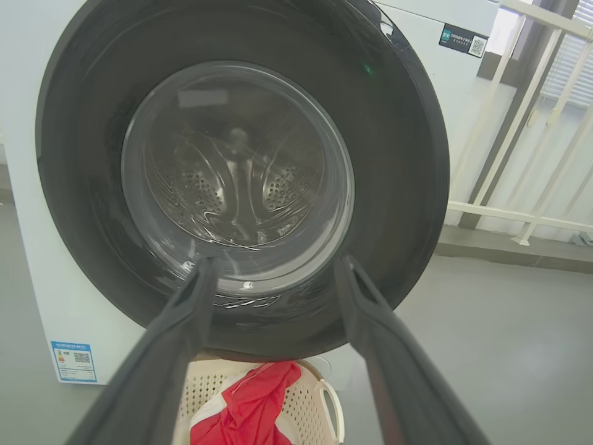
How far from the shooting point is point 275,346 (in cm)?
43.5

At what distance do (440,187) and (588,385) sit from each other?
3.265 feet

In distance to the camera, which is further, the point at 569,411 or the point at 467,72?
the point at 569,411

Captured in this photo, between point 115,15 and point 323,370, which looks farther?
point 323,370

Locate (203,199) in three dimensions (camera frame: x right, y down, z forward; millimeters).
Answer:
(-141, -35, 452)

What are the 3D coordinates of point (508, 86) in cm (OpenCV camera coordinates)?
(92.8, -59.7, 134.3)

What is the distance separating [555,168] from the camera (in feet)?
4.90

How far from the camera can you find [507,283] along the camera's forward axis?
4.406ft

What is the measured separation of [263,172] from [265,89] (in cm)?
11.7

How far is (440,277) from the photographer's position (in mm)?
1296

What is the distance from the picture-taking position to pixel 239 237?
1.584ft

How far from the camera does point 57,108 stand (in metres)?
0.31

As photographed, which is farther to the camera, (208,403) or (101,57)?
(208,403)

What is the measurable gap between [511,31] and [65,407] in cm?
183.7

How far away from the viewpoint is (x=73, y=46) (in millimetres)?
287

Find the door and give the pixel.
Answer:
(393,161)

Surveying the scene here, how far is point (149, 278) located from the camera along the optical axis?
1.403 ft

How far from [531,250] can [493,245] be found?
179mm
